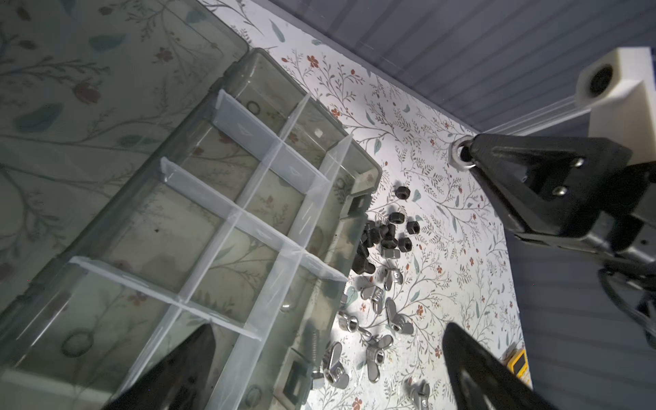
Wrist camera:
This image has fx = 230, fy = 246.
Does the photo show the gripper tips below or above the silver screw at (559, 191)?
below
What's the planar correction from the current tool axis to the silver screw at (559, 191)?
right 163mm, up 24mm
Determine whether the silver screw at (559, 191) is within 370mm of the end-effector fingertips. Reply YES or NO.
YES
